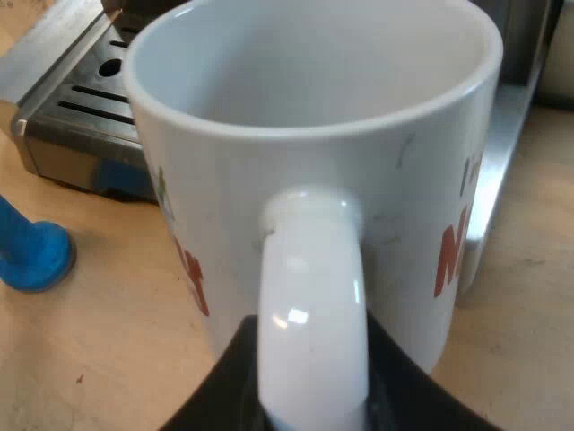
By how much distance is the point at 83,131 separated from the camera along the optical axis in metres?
0.357

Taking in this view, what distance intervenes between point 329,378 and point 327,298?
12 millimetres

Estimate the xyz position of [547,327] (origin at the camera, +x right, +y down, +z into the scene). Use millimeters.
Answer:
(137, 55, 299)

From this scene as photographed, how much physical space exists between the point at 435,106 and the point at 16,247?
0.313 metres

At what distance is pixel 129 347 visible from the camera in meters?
0.331

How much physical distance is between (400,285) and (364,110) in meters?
0.061

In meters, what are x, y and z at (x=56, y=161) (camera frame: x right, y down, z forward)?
(-0.162, -0.044, 0.375)

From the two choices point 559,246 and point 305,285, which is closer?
point 305,285

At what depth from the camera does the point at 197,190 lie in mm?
107

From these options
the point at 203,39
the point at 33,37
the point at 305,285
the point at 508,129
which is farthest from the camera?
the point at 33,37

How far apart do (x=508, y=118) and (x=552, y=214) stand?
6.8 cm

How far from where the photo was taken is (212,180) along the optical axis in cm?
10.3

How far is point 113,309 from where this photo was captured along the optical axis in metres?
0.348

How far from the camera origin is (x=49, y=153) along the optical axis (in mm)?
373

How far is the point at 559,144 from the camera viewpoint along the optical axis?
1.197ft

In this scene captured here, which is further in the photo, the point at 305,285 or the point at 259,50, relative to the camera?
the point at 259,50

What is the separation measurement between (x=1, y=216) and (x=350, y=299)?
0.299 m

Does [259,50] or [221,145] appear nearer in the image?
[221,145]

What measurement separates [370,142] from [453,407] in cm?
4.6

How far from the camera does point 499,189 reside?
29.4 cm

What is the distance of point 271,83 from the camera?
0.164 meters

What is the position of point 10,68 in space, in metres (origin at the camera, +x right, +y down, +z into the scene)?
(-0.215, -0.118, 0.416)

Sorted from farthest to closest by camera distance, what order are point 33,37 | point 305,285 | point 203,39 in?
point 33,37 → point 203,39 → point 305,285
